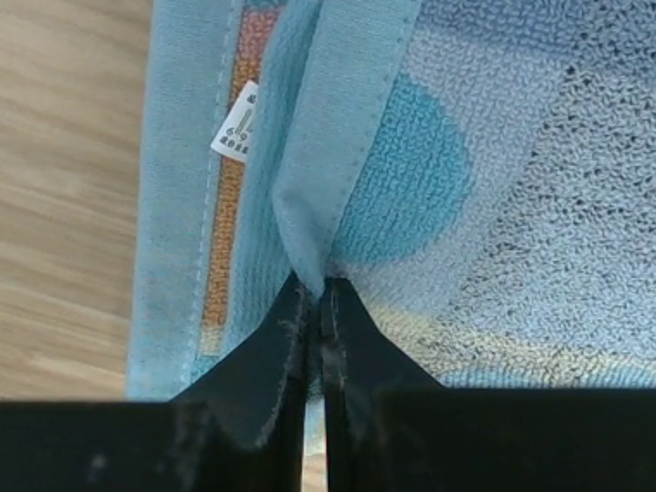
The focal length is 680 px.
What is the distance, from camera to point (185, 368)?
0.531 feet

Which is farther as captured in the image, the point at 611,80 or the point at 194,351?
the point at 194,351

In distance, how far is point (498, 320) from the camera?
0.146 m

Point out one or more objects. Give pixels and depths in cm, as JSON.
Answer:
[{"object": "towel", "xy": [368, 54], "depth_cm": 11.9}]

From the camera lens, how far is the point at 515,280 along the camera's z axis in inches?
5.54

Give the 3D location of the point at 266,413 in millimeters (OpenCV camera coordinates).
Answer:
(-7, 19, 77)

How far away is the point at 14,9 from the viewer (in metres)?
0.124

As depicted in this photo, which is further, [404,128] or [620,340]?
[620,340]

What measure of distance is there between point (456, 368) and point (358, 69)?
0.233ft

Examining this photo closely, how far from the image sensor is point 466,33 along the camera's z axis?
0.118 m

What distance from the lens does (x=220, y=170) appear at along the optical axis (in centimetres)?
13.3

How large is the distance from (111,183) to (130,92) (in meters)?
0.021

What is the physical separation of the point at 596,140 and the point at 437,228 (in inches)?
1.35

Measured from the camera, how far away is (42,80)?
0.131 meters

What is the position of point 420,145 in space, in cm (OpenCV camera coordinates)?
(1.7, -1.9, 12.7)

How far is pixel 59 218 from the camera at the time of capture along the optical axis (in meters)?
0.147

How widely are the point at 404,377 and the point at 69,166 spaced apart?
8.8cm
